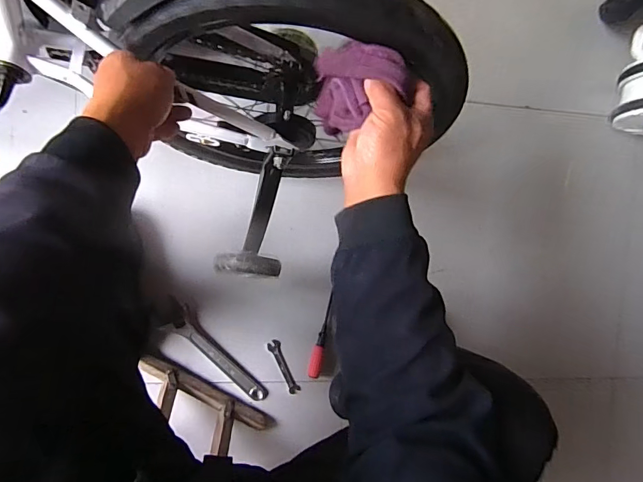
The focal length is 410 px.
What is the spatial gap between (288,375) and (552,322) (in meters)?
0.648

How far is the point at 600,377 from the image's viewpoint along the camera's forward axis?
104.7cm

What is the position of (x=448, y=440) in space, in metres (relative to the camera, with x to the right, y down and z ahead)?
(0.100, 0.161, 0.345)

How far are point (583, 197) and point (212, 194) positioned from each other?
2.678ft

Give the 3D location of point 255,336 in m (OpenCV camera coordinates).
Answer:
(-0.136, 0.194, 0.828)

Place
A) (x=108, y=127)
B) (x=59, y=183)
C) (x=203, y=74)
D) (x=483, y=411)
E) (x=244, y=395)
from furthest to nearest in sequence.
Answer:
(x=244, y=395) → (x=203, y=74) → (x=483, y=411) → (x=108, y=127) → (x=59, y=183)

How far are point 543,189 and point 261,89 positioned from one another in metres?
0.710

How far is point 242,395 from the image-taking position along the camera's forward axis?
82.1 centimetres

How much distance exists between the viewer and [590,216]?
99.8cm

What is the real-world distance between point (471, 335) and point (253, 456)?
557 mm

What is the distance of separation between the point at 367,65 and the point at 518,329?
828mm

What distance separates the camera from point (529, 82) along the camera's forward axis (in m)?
1.007

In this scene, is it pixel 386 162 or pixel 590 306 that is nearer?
pixel 386 162

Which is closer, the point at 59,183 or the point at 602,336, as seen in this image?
the point at 59,183

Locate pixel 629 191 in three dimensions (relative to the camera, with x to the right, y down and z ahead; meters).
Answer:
(0.671, -0.110, 0.986)

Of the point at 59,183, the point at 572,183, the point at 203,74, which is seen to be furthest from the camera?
the point at 572,183

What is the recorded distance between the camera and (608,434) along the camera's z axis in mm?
1056

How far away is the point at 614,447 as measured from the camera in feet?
3.454

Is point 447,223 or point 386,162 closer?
point 386,162

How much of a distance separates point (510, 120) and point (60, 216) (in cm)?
90.9

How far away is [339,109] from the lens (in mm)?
457

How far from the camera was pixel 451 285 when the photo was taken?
3.287 ft

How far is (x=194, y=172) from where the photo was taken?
0.775 meters
